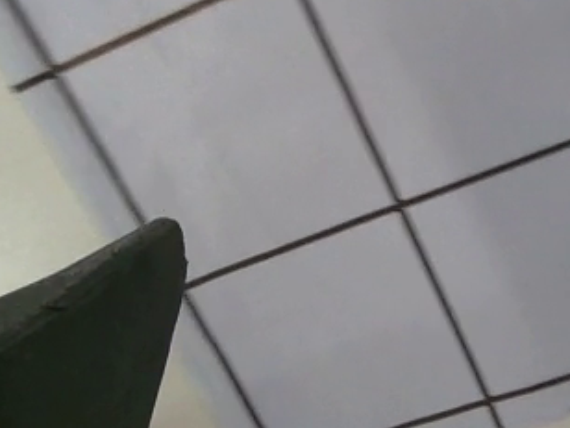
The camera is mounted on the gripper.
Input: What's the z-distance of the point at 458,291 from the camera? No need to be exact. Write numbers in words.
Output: twenty-four centimetres
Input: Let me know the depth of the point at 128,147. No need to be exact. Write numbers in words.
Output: twenty-four centimetres
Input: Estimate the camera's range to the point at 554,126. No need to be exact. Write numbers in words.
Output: twenty-one centimetres
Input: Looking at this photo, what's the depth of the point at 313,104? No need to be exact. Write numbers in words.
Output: twenty-two centimetres
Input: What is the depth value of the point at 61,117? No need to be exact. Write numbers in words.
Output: twenty-four centimetres
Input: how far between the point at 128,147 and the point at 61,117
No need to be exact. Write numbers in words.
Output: two centimetres
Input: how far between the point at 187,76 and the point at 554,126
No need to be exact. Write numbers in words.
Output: eleven centimetres
